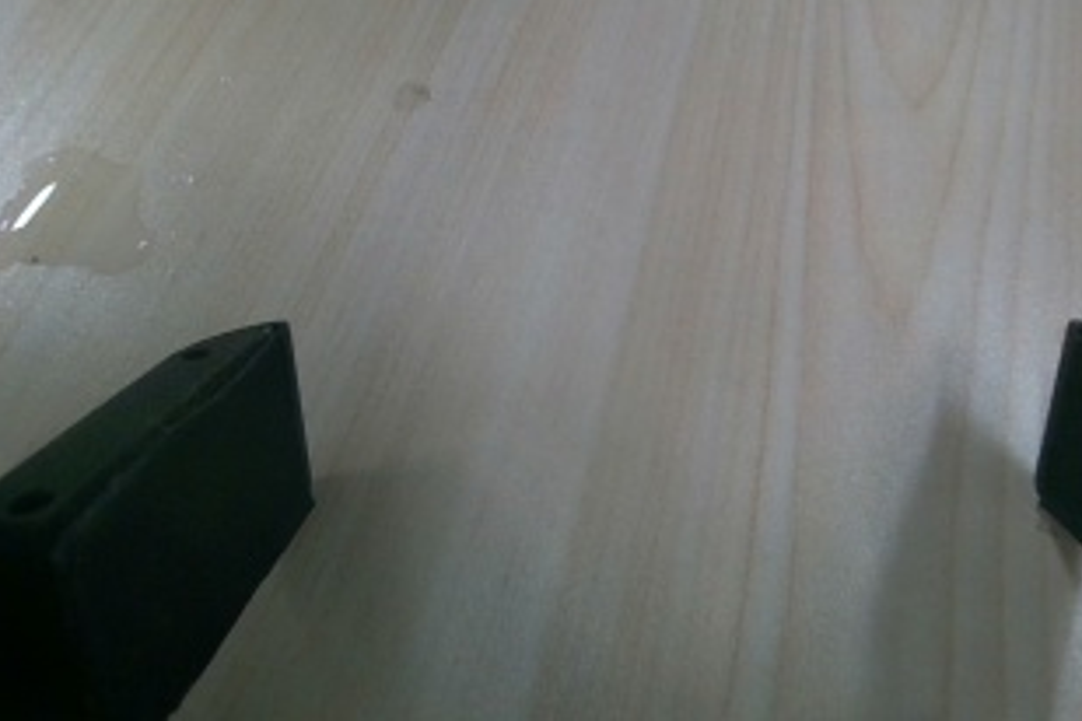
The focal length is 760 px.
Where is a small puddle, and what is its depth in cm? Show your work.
Position in the image: (68, 222)
Endpoints: (1, 211), (138, 211)
Apparent size = 138 - 1 = 137 px
Actual size ≈ 2.1 cm
Depth = focal length * actual size / apparent size = 760 * 2.1 / 137 = 11.6 cm
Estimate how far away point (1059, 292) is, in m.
0.109
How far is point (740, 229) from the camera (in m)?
0.113
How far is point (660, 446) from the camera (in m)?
0.098
